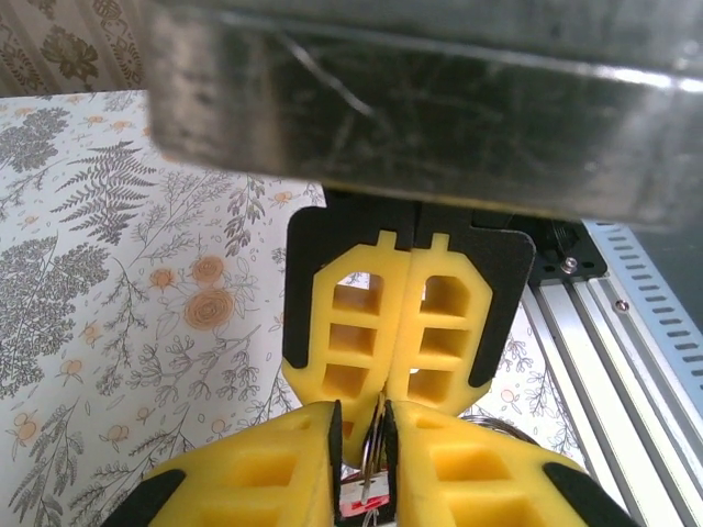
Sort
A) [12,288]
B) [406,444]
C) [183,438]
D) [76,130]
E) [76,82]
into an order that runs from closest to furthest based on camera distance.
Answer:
[406,444] < [183,438] < [12,288] < [76,130] < [76,82]

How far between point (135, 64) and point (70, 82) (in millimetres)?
99

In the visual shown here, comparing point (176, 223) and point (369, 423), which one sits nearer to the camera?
point (369, 423)

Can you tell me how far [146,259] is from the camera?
0.378 metres

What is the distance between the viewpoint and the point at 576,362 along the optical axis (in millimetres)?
319

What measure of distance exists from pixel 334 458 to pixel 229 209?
14.43 inches

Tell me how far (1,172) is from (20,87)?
0.725 feet

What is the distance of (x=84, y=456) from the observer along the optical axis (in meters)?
0.278

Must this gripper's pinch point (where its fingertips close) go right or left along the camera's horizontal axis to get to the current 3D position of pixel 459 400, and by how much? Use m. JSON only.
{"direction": "right", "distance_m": 0.023}

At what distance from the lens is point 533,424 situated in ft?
0.953

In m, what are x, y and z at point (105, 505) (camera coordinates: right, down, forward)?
(-0.153, 0.149, 0.261)

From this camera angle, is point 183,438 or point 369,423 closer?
point 369,423

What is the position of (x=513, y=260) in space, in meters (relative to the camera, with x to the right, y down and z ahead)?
(0.033, -0.001, 0.090)

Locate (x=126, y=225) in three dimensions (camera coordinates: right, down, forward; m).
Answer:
(-0.217, -0.037, 0.403)

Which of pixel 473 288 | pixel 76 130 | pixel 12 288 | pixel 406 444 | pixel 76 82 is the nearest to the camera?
pixel 406 444

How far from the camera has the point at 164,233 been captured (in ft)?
1.303

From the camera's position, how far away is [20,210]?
415 mm

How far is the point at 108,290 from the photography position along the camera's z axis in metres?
0.358

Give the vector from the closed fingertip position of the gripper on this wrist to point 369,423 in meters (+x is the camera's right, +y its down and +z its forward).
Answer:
(0.002, 0.005, 0.011)

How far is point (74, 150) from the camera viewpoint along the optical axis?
472 mm

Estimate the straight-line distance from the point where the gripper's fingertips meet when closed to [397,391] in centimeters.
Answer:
1.2

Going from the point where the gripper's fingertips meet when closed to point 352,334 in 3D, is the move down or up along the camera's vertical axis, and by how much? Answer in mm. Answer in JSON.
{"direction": "up", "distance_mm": 17}

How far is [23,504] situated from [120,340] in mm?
113

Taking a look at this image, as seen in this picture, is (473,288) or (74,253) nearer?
(473,288)

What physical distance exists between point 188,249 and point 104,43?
14.49 inches

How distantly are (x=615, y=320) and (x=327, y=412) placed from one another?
1.096 ft

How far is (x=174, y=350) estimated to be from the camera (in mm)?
324
